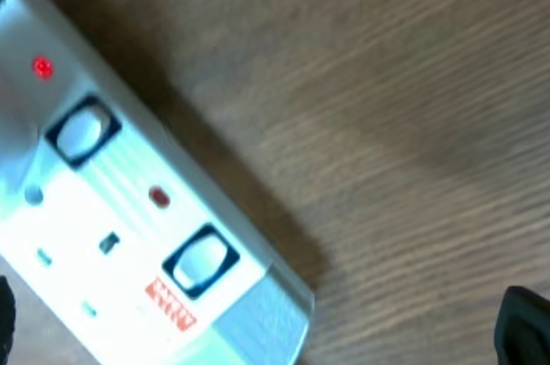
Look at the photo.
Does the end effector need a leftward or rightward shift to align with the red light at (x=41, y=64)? Left
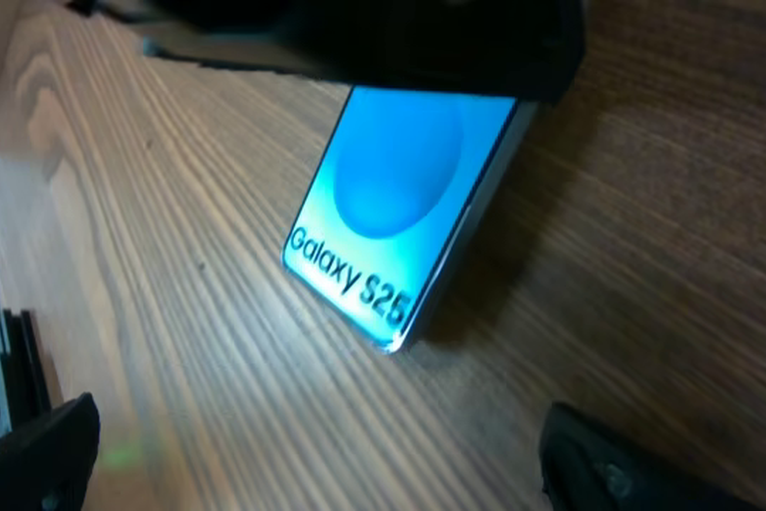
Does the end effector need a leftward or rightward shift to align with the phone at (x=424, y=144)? Right
